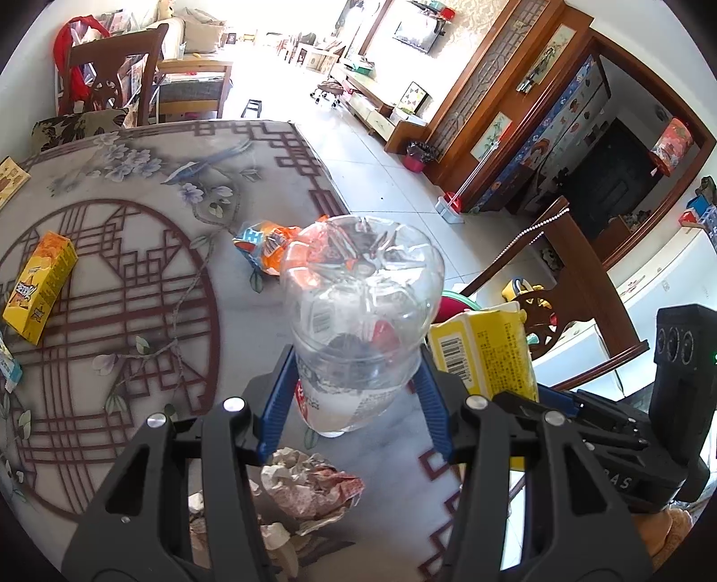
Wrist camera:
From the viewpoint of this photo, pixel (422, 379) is 98mm away.
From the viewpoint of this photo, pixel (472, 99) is 1843mm away.
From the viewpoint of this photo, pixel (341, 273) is 84mm away.
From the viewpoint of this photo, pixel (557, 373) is 1188mm away.
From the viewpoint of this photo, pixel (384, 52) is 2599mm away.
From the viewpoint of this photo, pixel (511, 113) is 1637mm away.
